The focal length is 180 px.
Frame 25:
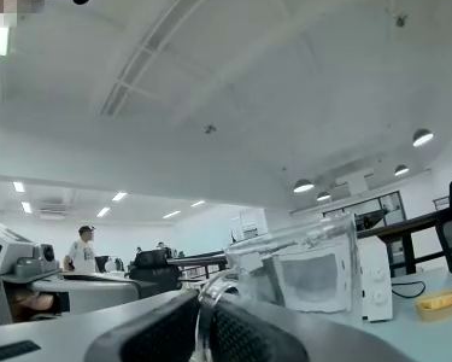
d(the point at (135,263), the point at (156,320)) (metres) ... 1.8
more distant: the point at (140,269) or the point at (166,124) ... point at (166,124)
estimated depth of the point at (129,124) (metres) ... 2.9
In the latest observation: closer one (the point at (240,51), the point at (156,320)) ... point at (156,320)
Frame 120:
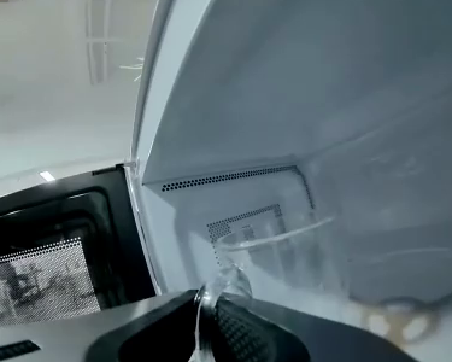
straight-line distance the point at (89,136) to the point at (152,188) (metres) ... 2.8
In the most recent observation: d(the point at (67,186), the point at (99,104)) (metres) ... 3.0
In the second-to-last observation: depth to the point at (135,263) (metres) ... 1.5
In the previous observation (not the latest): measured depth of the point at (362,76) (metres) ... 3.0
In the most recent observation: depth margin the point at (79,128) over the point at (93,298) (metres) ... 2.0
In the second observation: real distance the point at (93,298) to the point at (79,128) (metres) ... 2.9
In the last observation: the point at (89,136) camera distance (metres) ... 2.2
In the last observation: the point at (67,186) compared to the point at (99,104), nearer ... point at (67,186)
